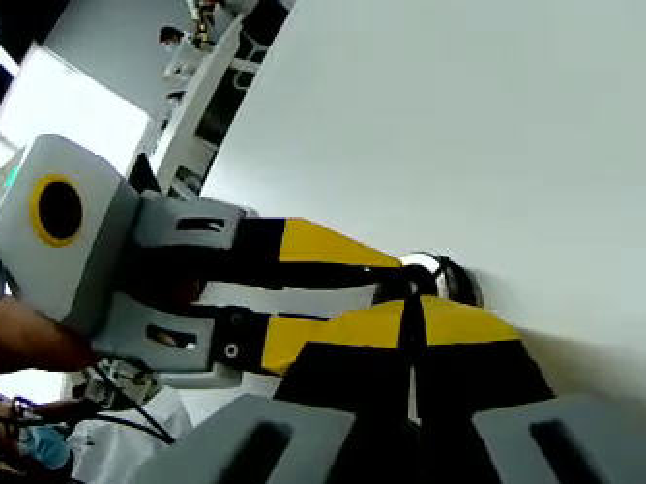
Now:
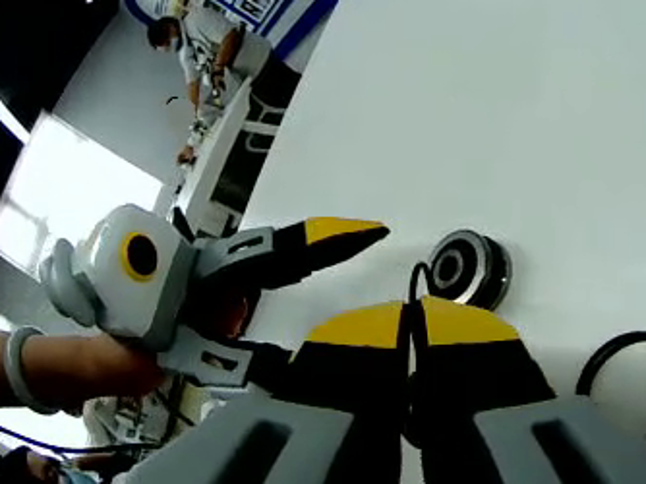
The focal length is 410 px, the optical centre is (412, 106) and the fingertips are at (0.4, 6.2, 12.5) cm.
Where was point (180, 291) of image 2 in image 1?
[111, 260]
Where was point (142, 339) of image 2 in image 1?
[62, 323]
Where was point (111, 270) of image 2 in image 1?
[17, 228]
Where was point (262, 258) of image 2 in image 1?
[218, 251]
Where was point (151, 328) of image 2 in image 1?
[72, 310]
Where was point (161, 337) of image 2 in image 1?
[85, 322]
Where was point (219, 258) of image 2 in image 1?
[166, 230]
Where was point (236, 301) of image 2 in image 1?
[187, 283]
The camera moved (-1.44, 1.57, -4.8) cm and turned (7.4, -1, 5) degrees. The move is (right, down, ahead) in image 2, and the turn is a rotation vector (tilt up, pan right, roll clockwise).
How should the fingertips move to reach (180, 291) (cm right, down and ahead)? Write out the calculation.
Match in image 1: (111, 260)
Lens distortion: too large to triangulate
Estimated depth ≈ 19.7 cm
Right of the camera ≈ -13.7 cm
Down from the camera ≈ 10.9 cm
From the fingertips = (right, down, depth) − fingertips = (-13.7, 10.9, 19.7) − (0.4, 6.2, 12.5) = (-14.1, 4.7, 7.2) cm
Between the fingers? no
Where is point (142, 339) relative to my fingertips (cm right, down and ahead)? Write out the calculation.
Match in image 1: (62, 323)
Lens distortion: too large to triangulate
Estimated depth ≈ 16.1 cm
Right of the camera ≈ -14.8 cm
Down from the camera ≈ 12.7 cm
From the fingertips = (right, down, depth) − fingertips = (-14.8, 12.7, 16.1) − (0.4, 6.2, 12.5) = (-15.2, 6.5, 3.6) cm
Between the fingers? no
